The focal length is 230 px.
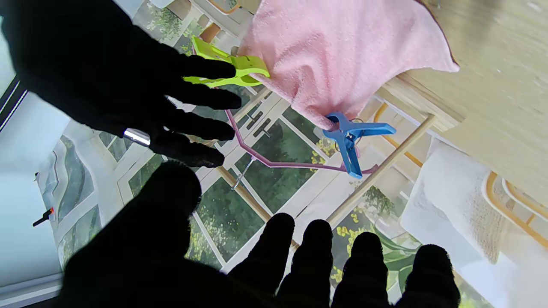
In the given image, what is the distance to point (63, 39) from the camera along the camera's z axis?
0.150m

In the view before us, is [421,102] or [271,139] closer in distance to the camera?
[421,102]

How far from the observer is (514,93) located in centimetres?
23.4

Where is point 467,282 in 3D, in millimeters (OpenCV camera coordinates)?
(382, 260, 471)

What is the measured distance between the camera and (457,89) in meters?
0.295

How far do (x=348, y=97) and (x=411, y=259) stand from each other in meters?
0.395

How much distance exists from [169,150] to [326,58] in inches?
11.41

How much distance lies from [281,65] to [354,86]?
134 millimetres

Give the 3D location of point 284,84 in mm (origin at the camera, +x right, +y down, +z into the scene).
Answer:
(8, -130, 428)

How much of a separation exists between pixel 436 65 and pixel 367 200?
1.236 ft

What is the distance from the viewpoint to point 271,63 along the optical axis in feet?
1.393

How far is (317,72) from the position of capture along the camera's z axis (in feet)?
1.342

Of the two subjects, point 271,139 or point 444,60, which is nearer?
point 444,60

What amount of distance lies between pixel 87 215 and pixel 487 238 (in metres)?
1.180

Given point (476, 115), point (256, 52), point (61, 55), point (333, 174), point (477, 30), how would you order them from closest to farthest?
point (61, 55)
point (477, 30)
point (476, 115)
point (256, 52)
point (333, 174)

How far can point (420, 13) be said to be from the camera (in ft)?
0.794

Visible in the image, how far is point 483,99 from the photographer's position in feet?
0.896

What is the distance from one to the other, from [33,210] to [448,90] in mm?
1566

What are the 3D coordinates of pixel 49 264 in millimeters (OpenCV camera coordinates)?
(-1170, 553, 1162)

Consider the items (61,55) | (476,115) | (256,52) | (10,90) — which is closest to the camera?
(61,55)

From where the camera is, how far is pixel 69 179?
91.9 centimetres

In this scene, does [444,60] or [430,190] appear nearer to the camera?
[444,60]

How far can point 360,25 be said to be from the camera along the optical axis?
12.70 inches
